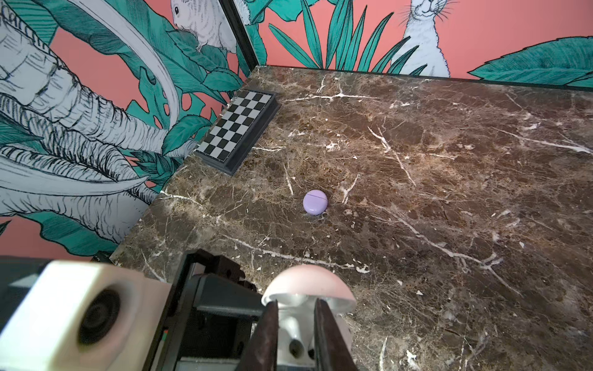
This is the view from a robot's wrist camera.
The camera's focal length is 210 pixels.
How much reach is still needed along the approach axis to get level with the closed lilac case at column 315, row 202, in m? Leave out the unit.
0.297

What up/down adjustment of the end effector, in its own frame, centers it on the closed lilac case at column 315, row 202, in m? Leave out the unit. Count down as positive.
0.114

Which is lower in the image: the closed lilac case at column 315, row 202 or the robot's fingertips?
The robot's fingertips

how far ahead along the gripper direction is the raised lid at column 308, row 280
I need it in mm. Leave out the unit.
12

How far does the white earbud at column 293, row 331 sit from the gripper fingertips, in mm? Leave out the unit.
15

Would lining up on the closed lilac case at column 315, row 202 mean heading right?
Yes

